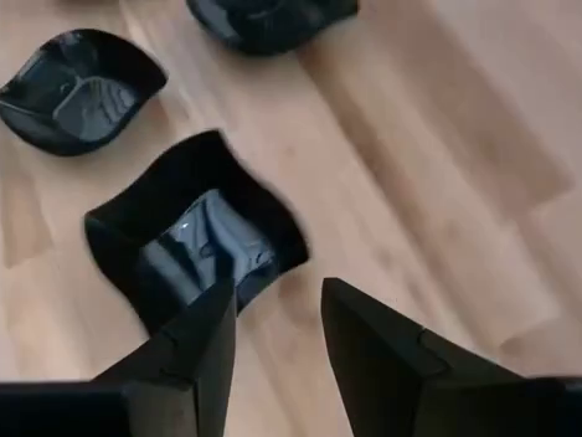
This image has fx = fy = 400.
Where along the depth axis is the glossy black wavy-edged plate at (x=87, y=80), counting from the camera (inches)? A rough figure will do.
10 in
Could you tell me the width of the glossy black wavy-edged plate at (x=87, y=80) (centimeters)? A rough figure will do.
8 cm
